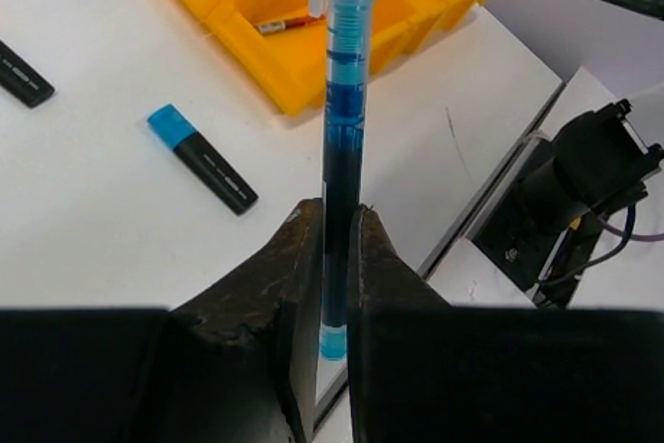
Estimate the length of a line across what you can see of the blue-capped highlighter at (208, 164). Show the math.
Actual size: about 10.4 cm
Edges: (157, 111), (249, 207)
Apparent size = sqrt((249 - 157)^2 + (207 - 111)^2) = 133 px
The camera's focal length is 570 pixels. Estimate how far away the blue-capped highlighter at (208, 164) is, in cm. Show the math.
Depth = focal length * actual size / apparent size = 570 * 10.4 / 133 = 44.6 cm
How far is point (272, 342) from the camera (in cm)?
6.3
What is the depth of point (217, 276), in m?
0.41
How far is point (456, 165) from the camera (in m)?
0.58
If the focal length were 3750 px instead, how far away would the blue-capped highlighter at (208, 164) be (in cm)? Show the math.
Depth = focal length * actual size / apparent size = 3750 * 10.4 / 133 = 293.2 cm
